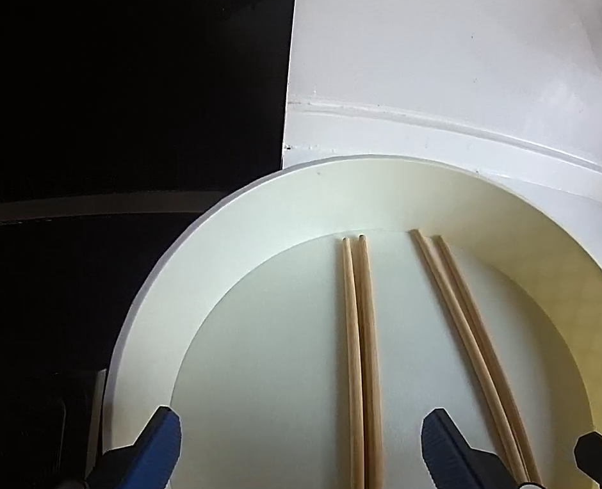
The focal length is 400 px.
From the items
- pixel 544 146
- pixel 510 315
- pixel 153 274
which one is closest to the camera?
pixel 153 274

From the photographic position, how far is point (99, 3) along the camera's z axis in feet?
0.549

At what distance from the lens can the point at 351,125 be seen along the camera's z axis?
0.332 meters

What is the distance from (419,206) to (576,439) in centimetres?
18.4

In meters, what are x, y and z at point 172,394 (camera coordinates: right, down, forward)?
(-0.065, 0.073, 0.180)

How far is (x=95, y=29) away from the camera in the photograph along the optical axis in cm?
17.9

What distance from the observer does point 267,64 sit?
214 mm

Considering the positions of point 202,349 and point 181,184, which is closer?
point 202,349

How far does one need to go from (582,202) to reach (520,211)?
24.0 centimetres

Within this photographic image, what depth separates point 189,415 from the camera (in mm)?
174

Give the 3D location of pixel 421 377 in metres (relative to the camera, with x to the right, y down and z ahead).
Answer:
(0.067, 0.071, 0.200)

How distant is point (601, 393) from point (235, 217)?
25.1cm

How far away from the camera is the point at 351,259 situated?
237mm

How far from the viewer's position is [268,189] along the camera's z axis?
201 mm

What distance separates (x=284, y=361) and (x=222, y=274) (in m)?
0.057

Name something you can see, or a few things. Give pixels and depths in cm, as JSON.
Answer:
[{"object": "big round cream plate", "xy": [148, 344], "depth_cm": 15.5}]

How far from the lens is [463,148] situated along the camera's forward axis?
34.7 cm

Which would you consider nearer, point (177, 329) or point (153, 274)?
point (153, 274)
